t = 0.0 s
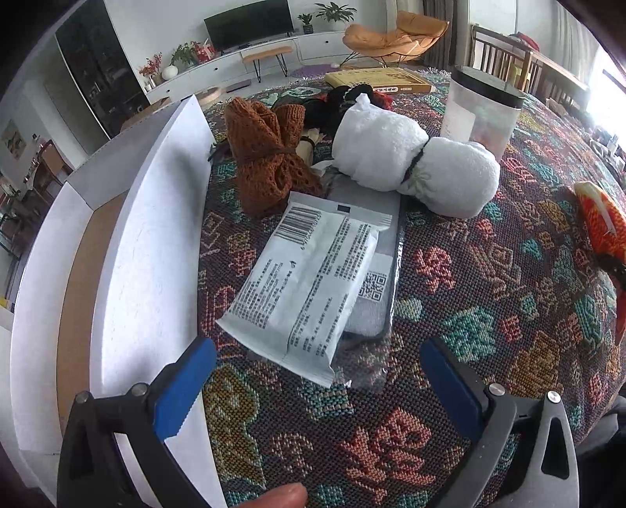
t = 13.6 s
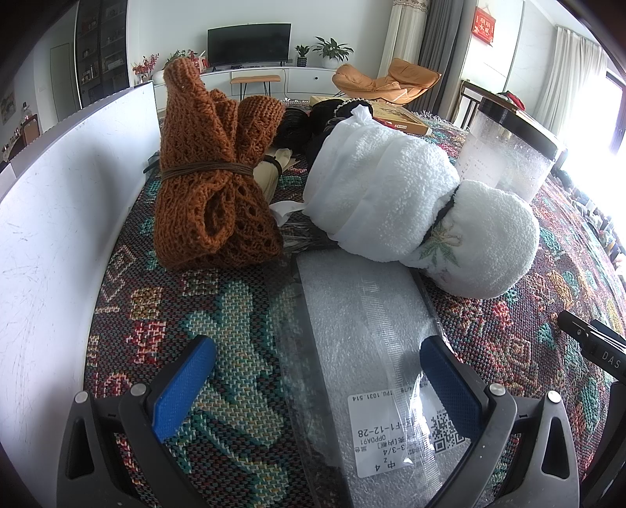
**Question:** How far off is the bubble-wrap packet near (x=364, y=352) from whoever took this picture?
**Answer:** I'd estimate 11.7 centimeters.

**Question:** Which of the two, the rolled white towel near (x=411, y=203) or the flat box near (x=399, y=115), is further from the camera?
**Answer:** The flat box lies farther out.

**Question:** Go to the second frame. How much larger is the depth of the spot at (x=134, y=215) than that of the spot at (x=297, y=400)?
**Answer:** Around 7.5 centimeters deeper.

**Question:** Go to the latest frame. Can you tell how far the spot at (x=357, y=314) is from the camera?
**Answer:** The camera is 13.1 centimeters from the spot at (x=357, y=314).

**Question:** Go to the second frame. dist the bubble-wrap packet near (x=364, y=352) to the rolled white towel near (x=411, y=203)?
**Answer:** About 7.8 centimeters apart.

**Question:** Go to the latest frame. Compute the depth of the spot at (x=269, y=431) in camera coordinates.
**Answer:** Depth: 9.3 centimeters.

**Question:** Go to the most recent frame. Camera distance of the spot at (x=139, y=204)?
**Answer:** Estimated at 18.4 centimeters.

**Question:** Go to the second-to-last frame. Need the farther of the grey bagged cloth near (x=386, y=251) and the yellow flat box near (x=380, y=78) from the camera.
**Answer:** The yellow flat box, I'd say.

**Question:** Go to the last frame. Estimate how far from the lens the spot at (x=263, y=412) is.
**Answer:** Close to 10.0 centimeters.

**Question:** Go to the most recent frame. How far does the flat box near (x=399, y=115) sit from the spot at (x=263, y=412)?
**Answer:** About 47.0 centimeters, straight-line.

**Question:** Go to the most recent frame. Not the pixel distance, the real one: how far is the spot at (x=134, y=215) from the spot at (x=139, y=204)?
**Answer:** Straight line: 1.6 centimeters.

